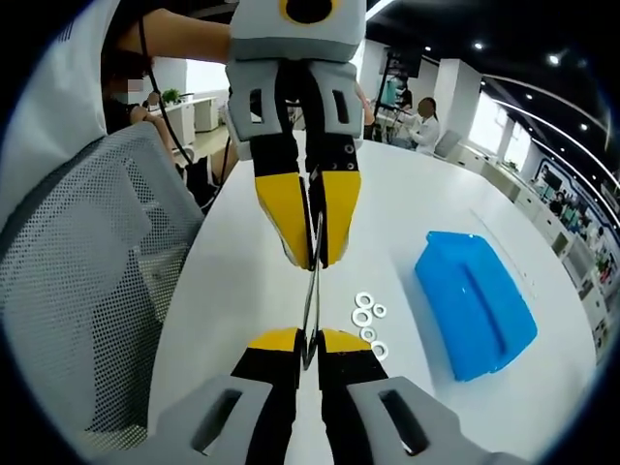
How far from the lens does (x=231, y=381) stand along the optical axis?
0.167 feet

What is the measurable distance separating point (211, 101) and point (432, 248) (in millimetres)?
4356

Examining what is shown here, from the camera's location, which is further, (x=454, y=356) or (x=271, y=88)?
(x=454, y=356)

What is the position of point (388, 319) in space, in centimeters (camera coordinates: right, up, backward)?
(7.3, -7.9, -17.4)

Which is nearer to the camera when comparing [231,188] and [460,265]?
[460,265]

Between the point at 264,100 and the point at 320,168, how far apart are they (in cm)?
4.8

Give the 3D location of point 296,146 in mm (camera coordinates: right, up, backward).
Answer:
(-7, 43, -91)

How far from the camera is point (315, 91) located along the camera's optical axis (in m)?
0.10

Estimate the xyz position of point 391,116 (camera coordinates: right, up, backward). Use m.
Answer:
(0.920, 1.390, -1.949)

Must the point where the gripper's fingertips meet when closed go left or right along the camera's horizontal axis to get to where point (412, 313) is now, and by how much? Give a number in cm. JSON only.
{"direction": "right", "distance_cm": 9.8}

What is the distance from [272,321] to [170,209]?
18.5 centimetres

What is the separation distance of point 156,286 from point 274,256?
0.16 meters

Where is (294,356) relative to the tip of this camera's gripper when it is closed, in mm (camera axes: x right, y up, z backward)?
(-12, 10, 48)

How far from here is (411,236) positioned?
27.8 centimetres

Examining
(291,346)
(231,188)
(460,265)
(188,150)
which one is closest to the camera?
(291,346)

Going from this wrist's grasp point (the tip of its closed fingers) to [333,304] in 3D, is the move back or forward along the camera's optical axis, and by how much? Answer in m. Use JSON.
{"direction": "forward", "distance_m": 0.056}

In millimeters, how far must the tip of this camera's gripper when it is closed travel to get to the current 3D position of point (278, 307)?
57

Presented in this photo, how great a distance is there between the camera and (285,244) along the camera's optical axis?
0.10 metres

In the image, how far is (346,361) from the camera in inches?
2.82

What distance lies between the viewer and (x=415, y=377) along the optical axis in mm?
128

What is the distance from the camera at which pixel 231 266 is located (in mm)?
197

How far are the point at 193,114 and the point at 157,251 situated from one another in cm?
364.3

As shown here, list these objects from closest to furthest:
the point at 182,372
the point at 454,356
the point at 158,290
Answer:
1. the point at 182,372
2. the point at 454,356
3. the point at 158,290

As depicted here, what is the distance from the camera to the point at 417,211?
0.34m

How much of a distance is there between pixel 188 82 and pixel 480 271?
5.42 metres

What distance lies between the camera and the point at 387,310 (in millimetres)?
181
